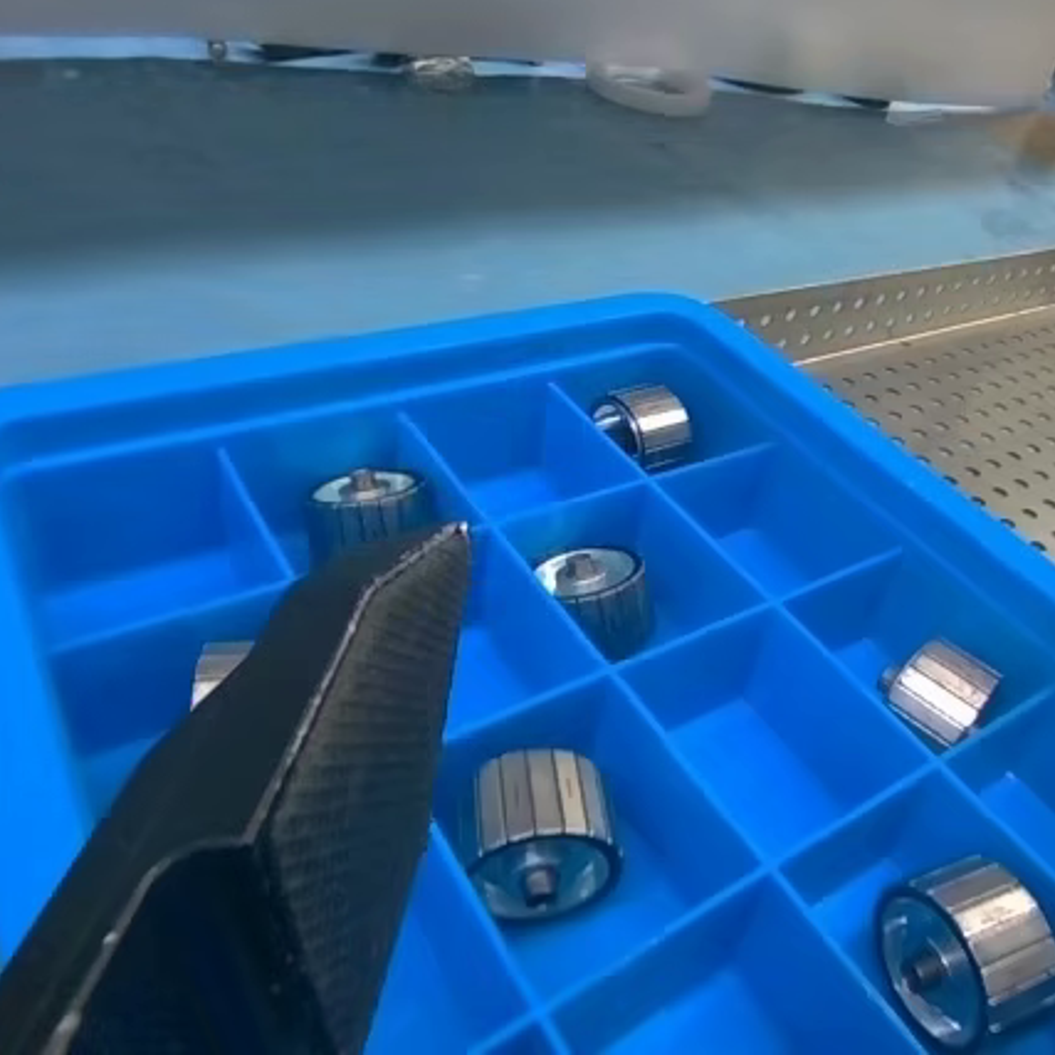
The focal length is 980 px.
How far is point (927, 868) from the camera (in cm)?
21.6
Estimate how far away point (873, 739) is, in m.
0.225
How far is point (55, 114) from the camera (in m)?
0.463
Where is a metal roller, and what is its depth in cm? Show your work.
Position in the image: (942, 690)
Endpoints: (903, 665), (979, 716)
Apparent span = sqrt((979 - 903)**2 + (716 - 665)**2) = 92 px
Real span ~ 2.1 cm
Distance = focal length * real span / apparent span = 980 * 2.1 / 92 = 22.4 cm
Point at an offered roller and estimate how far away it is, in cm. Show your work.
Position in the image: (542, 851)
Endpoints: (516, 753), (557, 916)
Apparent span = sqrt((557 - 516)**2 + (916 - 753)**2) = 168 px
Real span ~ 3.4 cm
Distance = focal length * real span / apparent span = 980 * 3.4 / 168 = 19.8 cm
